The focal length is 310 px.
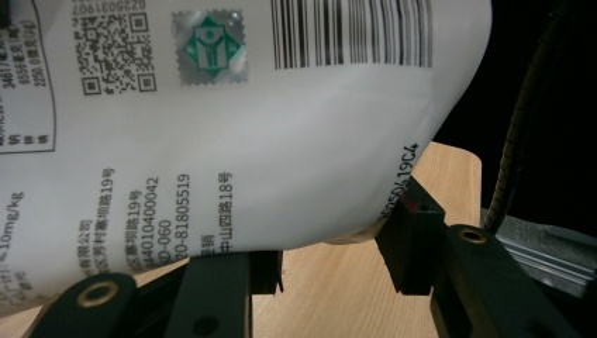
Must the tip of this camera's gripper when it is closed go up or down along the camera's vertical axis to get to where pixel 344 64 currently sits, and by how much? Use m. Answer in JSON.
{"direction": "up", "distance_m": 0.029}

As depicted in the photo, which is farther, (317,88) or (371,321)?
(371,321)

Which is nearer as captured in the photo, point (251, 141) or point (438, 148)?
point (251, 141)

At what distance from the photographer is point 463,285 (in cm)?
6.0

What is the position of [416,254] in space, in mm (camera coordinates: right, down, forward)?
(28, 21, 74)

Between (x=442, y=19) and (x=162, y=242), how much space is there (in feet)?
0.24

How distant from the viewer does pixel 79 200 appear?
6.2 cm

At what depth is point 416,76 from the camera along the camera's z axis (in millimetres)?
63

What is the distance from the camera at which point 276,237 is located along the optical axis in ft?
0.22

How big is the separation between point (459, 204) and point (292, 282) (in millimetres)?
178

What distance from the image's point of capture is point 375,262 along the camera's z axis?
0.23 meters

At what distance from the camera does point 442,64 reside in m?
0.06

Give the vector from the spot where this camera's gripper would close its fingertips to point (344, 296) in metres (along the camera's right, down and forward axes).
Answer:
(0.020, 0.076, 0.088)

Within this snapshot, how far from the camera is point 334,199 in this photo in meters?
0.07

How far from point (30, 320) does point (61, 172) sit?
18.3 centimetres

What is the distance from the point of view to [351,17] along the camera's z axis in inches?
2.38

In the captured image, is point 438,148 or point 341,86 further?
point 438,148

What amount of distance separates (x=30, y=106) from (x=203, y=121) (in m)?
0.03

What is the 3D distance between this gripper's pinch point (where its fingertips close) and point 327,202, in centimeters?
4.7

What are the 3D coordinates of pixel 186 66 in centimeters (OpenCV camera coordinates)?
(-2.3, -2.1, 6.2)

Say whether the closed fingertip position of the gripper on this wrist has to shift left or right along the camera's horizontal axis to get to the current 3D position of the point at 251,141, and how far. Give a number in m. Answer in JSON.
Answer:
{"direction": "left", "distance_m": 0.019}

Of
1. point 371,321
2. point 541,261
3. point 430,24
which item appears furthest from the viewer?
point 541,261

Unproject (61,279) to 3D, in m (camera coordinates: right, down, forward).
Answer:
(-0.048, 0.022, 0.061)

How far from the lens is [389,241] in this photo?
0.08 metres

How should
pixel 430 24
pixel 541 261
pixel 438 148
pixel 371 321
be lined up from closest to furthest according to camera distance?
pixel 430 24 → pixel 371 321 → pixel 438 148 → pixel 541 261

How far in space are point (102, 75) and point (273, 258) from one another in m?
0.05

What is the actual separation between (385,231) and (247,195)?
44mm
